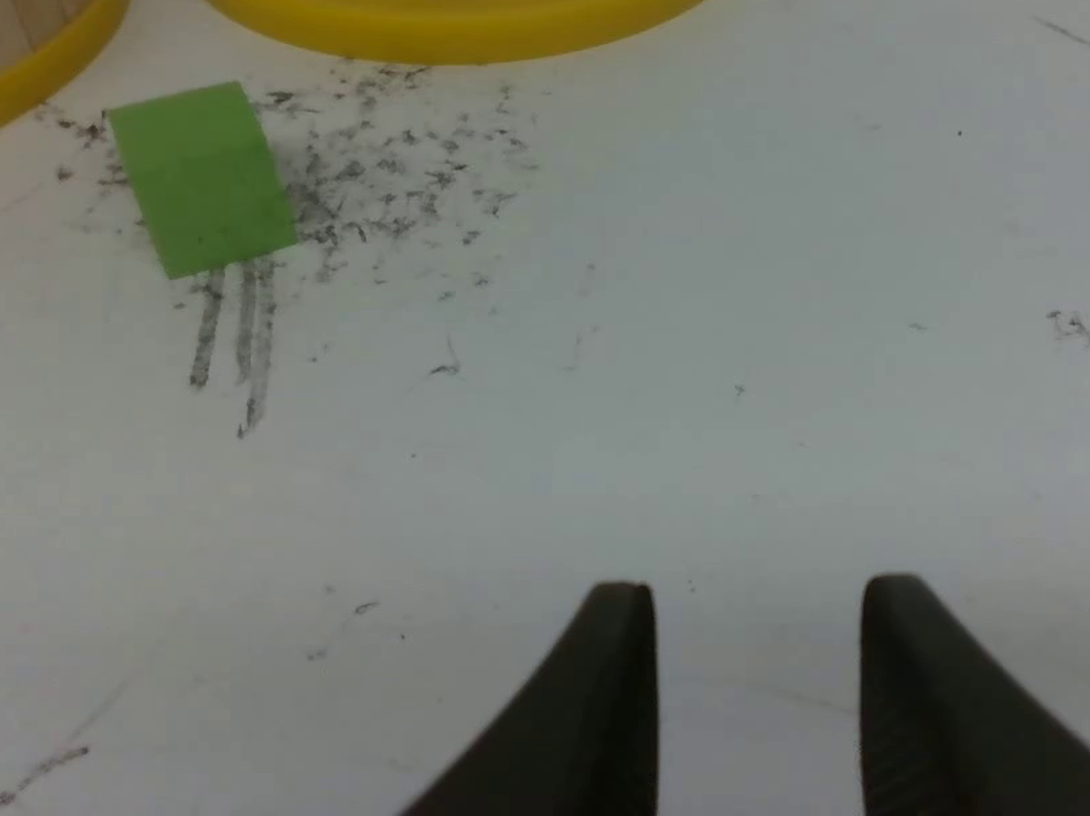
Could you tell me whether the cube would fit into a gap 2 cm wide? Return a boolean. false
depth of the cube about 31.2 cm
